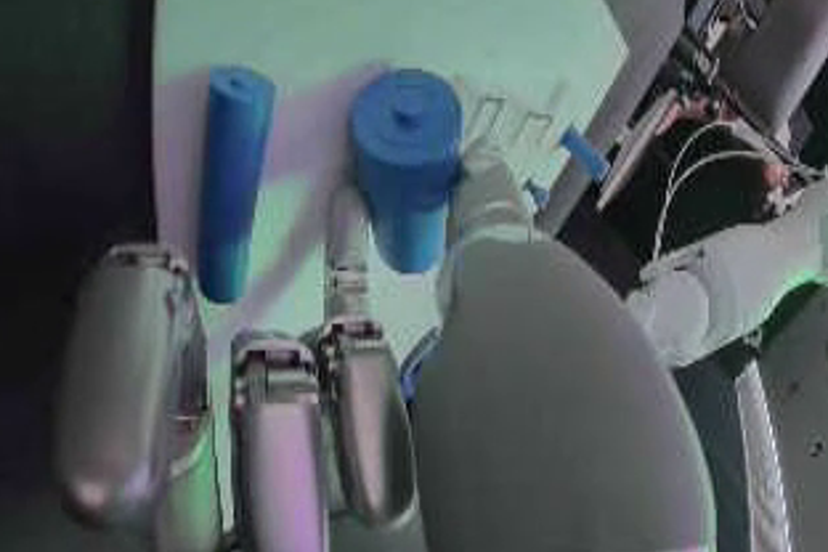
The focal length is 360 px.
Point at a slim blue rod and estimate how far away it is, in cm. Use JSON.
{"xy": [232, 179], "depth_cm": 7.4}
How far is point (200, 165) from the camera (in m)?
0.081
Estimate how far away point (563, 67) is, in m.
0.196
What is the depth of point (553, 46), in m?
0.171
